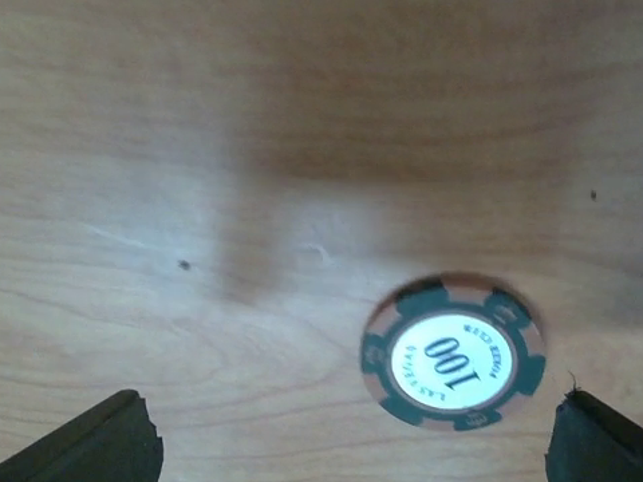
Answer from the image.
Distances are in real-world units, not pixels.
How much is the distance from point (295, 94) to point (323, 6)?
They're about 16 millimeters apart.
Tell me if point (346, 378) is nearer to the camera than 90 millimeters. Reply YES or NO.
NO
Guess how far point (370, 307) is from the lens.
Point (370, 307) sits about 113 millimeters away.
